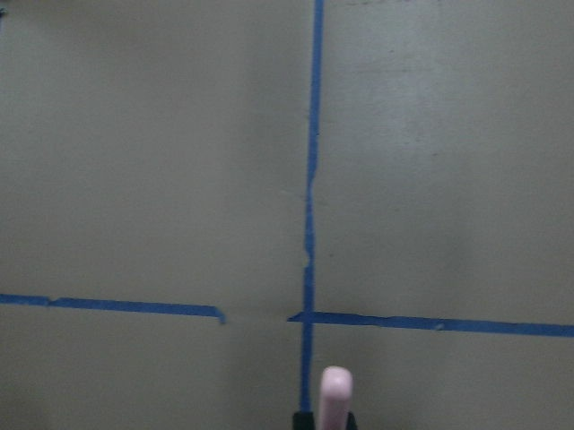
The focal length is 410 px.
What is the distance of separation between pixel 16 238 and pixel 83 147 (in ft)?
0.401

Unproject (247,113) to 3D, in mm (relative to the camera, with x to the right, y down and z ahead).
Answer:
(-43, -104, 431)

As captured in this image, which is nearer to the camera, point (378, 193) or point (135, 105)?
point (378, 193)

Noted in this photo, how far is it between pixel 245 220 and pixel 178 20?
0.248 meters

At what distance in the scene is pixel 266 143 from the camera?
0.421 m

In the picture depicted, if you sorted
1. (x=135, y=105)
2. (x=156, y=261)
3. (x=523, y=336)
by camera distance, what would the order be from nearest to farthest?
(x=523, y=336), (x=156, y=261), (x=135, y=105)

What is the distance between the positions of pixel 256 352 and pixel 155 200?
184 mm

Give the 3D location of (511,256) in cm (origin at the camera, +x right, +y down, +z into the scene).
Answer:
(19.5, 3.8, 36.2)

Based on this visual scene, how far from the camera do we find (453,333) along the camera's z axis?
0.357 m

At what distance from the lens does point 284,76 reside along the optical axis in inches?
17.04

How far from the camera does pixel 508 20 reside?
0.405m

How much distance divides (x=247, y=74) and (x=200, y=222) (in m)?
0.165

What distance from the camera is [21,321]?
1.405 ft

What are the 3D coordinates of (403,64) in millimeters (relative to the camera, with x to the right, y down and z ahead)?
(115, -149, 414)

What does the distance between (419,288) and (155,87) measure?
34.4cm

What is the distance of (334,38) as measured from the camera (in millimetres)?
432

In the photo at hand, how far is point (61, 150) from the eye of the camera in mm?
460

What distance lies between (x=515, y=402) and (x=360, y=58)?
0.343 m

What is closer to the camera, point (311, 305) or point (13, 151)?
point (311, 305)

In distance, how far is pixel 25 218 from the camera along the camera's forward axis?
451 mm

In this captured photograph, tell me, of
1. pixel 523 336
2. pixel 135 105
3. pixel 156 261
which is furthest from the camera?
pixel 135 105

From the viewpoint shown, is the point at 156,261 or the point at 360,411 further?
the point at 156,261

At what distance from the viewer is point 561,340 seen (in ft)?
1.122
